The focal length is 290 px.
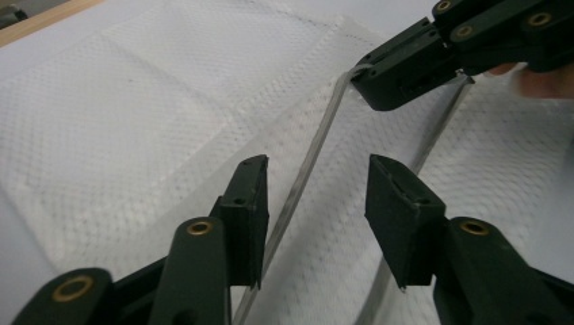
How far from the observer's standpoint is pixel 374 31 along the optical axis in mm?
268

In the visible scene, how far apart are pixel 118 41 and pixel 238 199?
289 millimetres

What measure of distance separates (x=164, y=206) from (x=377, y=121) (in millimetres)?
148

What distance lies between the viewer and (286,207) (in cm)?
16.8

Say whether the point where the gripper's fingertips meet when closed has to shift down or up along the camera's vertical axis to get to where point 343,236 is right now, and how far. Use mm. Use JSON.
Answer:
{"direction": "down", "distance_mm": 33}

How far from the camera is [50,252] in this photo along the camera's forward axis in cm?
16.2

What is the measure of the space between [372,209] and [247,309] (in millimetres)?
84

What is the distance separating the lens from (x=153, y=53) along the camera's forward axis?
270 millimetres

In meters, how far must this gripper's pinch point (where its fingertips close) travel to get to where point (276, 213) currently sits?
0.061

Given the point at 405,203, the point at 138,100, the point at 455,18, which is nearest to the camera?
the point at 405,203

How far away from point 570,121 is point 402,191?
0.196m

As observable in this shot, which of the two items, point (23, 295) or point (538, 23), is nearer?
point (538, 23)

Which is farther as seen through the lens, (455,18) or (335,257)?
(335,257)

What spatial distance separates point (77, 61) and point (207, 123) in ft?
0.531

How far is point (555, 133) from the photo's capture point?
18.6 centimetres

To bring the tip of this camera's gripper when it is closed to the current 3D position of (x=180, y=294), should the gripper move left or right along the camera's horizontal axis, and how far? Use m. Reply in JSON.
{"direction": "left", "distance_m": 0.029}

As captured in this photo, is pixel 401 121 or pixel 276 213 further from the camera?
pixel 401 121

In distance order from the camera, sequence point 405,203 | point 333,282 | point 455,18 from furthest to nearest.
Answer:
point 333,282 > point 455,18 > point 405,203

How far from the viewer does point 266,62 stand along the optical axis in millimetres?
250

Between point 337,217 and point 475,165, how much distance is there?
0.092m

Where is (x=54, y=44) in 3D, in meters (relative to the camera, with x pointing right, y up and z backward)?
(-0.232, 0.118, -0.292)

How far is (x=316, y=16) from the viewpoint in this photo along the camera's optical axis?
0.289 m

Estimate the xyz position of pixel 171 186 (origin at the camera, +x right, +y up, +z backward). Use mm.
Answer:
(-71, -15, -182)

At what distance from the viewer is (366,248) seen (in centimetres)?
15.2

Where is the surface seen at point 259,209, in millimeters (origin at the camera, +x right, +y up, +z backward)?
(-8, -13, -83)

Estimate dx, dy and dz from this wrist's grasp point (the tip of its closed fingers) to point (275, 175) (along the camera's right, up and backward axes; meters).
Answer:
(-0.017, -0.002, -0.069)

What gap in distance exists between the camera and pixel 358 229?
158 mm
